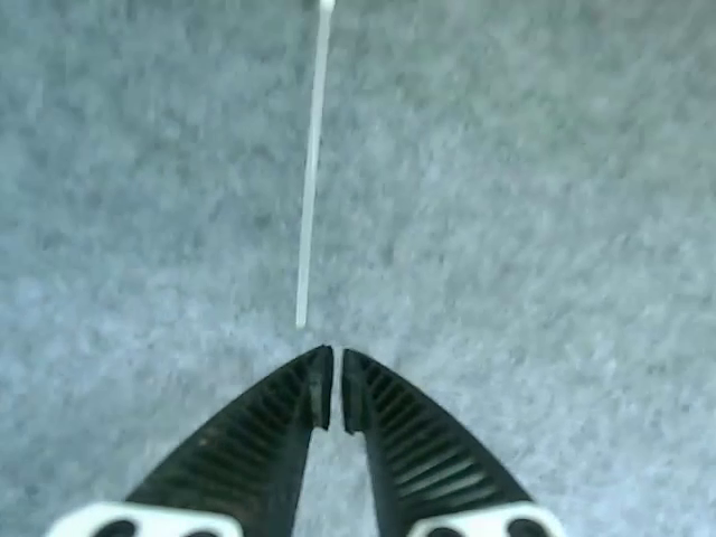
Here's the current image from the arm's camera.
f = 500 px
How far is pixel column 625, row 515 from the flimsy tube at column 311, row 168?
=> 149 millimeters
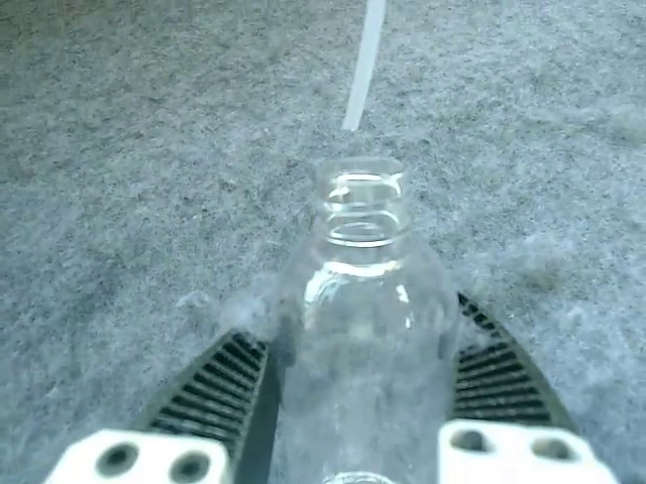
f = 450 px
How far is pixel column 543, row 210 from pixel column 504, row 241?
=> 27 millimeters
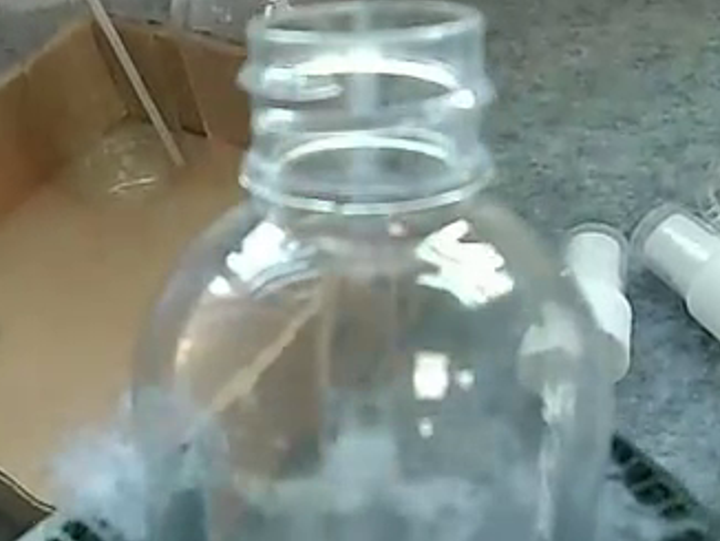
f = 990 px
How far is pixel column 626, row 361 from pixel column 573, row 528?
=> 144 millimeters
